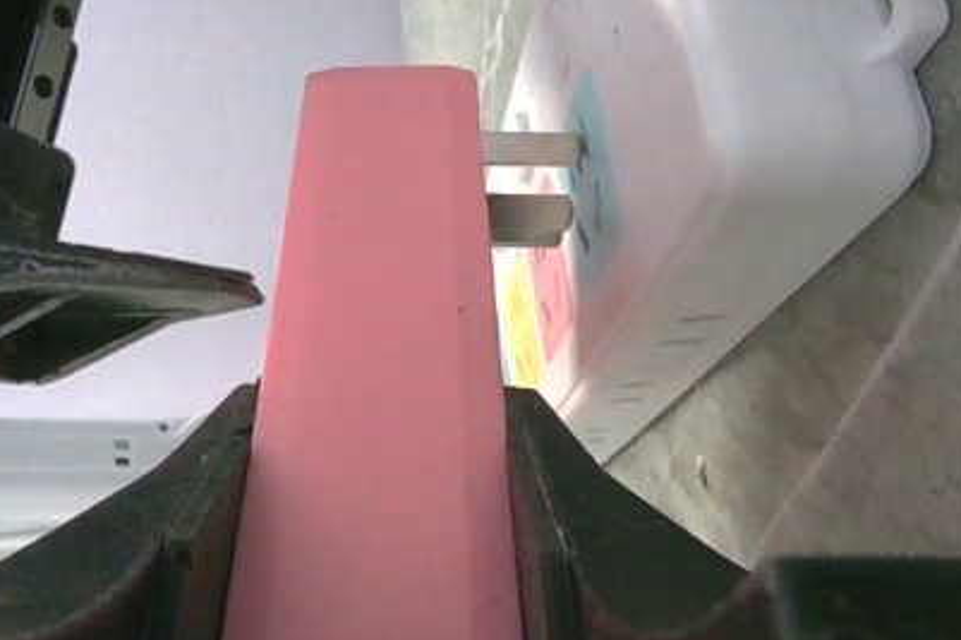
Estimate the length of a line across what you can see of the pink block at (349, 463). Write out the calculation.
Physical span: about 2.8 cm
Edges: (250, 463), (504, 463)
Span in the image = 504 - 250 = 254 px
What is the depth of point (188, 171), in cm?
85.9
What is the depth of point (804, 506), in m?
0.183
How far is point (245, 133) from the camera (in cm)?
85.0
